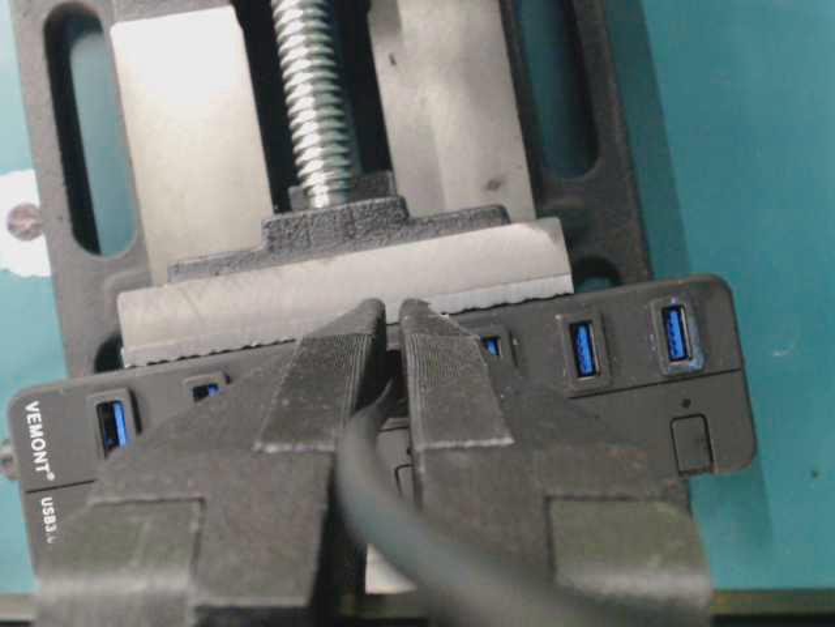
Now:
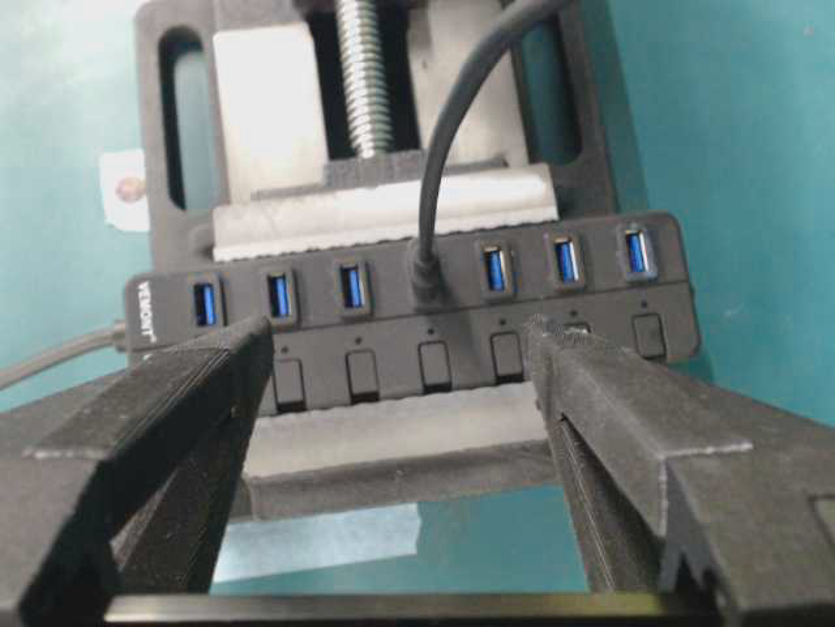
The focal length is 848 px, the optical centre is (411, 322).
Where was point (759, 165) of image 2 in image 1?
[820, 162]
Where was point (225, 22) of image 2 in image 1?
[126, 5]
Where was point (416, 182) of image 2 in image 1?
[386, 245]
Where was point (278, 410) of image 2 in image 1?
hidden
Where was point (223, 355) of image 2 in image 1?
on the gripper
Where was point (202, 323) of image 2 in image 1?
[114, 449]
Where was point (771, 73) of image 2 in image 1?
out of view
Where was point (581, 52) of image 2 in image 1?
[596, 22]
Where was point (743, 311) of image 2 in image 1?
[794, 351]
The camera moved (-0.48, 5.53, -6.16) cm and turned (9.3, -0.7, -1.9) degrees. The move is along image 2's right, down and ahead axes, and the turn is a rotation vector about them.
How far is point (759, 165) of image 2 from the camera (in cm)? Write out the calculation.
Same point in image 1: (820, 162)
Lens distortion: small
Without the rotation = (820, 162) rotated by (-9.3, 0.7, 1.9) degrees = (829, 315)
Shift in y = 315 - 165 = 150 px
Pixels from centre = 315 - 322 = -7 px
Depth = (focal length · move down - pixels from centre · move ahead) / shift = (848 · 5.53 - (-7) · (-6.16)) / 150 = (4689.44 - 43.12) / 150 = 4646.32 / 150 = 31.0 cm
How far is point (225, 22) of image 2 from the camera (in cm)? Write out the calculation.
Same point in image 1: (126, 5)
Lens distortion: small
Without the rotation = (126, 5) rotated by (-9.3, 0.7, 1.9) degrees = (158, 147)
Shift in y = 147 - 22 = 125 px
Pixels from centre = 147 - 322 = -175 px
Depth = (focal length · move down - pixels from centre · move ahead) / shift = (848 · 5.53 - (-175) · (-6.16)) / 125 = (4689.44 - 1078) / 125 = 3611.44 / 125 = 28.9 cm
